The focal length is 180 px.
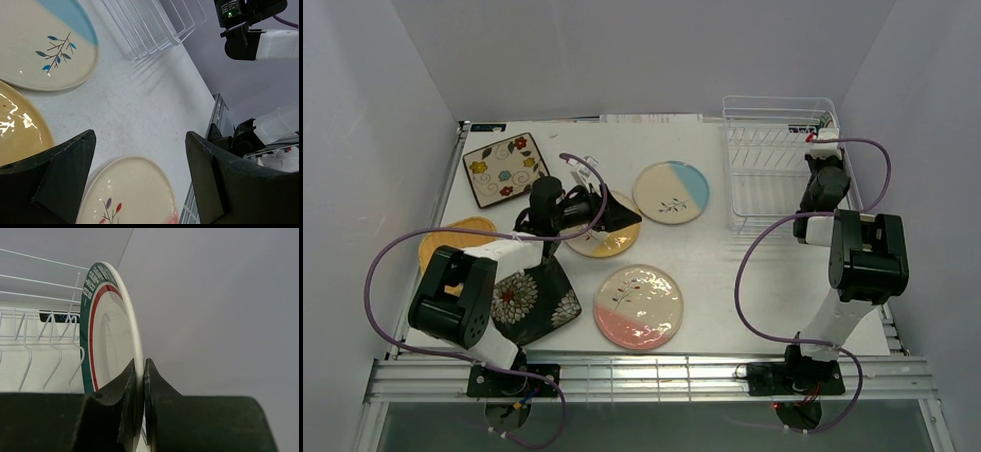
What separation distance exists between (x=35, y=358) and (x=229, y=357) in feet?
0.96

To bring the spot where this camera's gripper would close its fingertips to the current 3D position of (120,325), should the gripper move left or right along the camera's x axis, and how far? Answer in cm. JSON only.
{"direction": "left", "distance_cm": 2.4}

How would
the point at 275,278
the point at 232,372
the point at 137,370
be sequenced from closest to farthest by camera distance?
1. the point at 137,370
2. the point at 275,278
3. the point at 232,372

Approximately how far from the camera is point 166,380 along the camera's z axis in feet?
1.02

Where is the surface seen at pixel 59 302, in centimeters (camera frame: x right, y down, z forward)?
(-19.9, -9.0, 40.1)

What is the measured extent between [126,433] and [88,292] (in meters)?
0.18

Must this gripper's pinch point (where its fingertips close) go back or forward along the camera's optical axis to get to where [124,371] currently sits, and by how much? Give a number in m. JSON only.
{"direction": "back", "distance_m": 0.037}

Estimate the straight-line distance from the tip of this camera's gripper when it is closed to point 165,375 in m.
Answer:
0.17

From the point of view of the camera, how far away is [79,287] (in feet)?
1.34

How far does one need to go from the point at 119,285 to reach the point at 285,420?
0.691ft

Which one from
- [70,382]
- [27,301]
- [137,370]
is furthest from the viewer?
[27,301]

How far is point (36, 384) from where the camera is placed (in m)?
0.27

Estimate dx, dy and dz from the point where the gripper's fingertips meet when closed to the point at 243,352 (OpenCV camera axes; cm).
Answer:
(11.6, -0.5, 6.4)

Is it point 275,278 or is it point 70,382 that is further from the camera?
point 70,382

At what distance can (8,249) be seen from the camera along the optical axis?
30.9cm

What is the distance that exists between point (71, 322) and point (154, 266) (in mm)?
206

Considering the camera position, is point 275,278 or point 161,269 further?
point 161,269

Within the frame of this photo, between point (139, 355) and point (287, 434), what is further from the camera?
point (287, 434)

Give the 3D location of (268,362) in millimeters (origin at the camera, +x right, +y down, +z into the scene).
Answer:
(127, 21, 194)

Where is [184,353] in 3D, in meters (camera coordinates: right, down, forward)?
(0.053, 0.017, 0.279)

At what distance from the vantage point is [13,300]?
0.35 m

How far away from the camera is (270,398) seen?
0.20 meters

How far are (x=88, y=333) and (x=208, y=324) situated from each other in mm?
162

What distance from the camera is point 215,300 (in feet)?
0.78

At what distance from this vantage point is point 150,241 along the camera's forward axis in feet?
1.09

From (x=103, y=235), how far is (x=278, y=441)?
0.42 m

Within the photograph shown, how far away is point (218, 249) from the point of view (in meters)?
0.23
